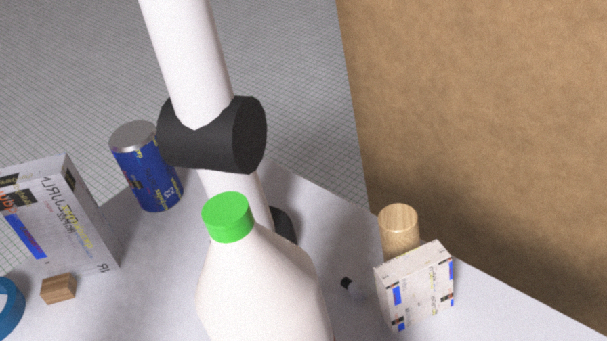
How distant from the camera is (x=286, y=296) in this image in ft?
1.272

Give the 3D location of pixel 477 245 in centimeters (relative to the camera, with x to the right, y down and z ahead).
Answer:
(36.3, 15.8, 124.4)

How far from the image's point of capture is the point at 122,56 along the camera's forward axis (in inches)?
110.89

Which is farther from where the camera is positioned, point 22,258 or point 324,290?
point 22,258

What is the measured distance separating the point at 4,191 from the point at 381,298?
1.426 ft

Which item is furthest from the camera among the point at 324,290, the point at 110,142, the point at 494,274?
the point at 494,274

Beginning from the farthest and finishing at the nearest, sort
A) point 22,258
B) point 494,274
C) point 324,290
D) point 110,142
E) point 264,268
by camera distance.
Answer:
point 22,258
point 494,274
point 110,142
point 324,290
point 264,268

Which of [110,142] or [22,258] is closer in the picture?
[110,142]

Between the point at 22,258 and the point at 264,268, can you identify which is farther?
the point at 22,258

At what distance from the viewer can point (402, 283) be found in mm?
582

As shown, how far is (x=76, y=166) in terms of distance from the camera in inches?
87.70

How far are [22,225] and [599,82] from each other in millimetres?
773

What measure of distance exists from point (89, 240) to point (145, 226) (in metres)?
0.103

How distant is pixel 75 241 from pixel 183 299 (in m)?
0.153

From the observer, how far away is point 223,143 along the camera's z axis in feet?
1.898

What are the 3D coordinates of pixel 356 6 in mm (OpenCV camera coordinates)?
(94, -296, 1070)

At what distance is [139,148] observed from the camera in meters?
0.767

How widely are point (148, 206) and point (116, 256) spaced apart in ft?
0.287

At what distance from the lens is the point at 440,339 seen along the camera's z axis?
2.024 feet

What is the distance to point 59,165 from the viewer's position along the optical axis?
0.677 m

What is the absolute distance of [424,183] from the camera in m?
1.242

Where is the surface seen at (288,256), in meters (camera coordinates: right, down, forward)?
(-0.010, 0.058, 0.397)

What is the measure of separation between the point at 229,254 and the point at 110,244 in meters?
0.443
